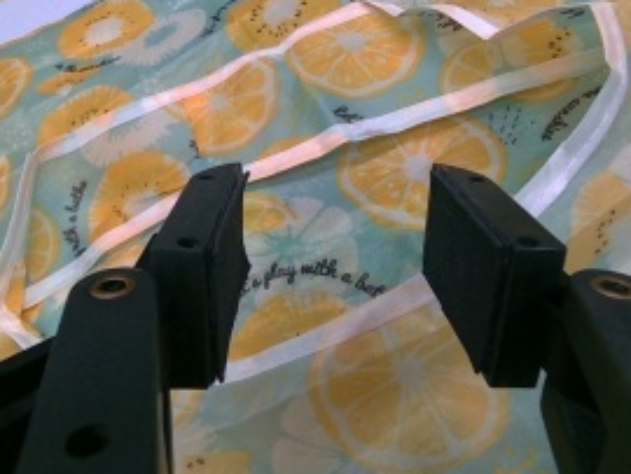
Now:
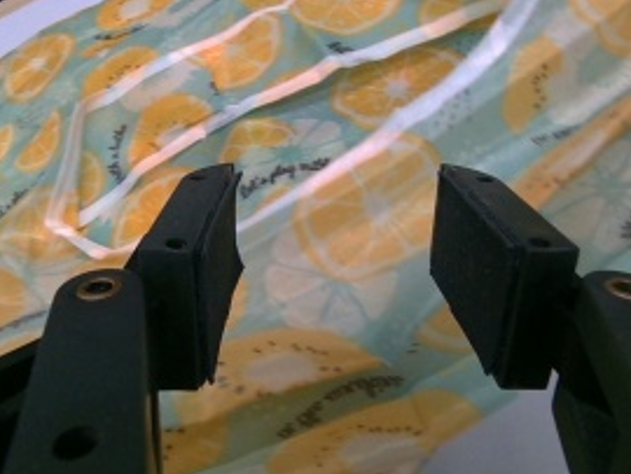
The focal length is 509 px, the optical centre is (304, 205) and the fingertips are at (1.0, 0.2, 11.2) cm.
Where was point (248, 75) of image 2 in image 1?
[236, 138]
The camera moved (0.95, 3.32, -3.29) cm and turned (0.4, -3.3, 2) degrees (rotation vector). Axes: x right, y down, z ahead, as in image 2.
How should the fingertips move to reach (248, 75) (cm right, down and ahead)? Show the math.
Same point in image 1: (236, 138)
Lens distortion: small
Without the rotation = (236, 138) rotated by (-0.4, 3.3, -2) degrees = (263, 144)
Shift in y = 144 - 75 = 69 px
Pixels from centre = 144 - 205 = -61 px
Depth = (focal length * move down - pixels from centre * move ahead) / shift = (509 * 3.32 - (-61) * (-3.29)) / 69 = (1689.88 - 200.69) / 69 = 1489.19 / 69 = 21.6 cm
Right of the camera = (x - centre x) * depth / focal length = (248 - 304) * 21.6 / 509 = -2.4 cm
Down from the camera = (y - centre y) * depth / focal length = (75 - 205) * 21.6 / 509 = -5.5 cm
From the fingertips = (right, down, depth) - fingertips = (-2.4, -5.5, 21.6) - (1.0, 0.2, 11.2) = (-3.4, -5.7, 10.4) cm
Between the fingers? no
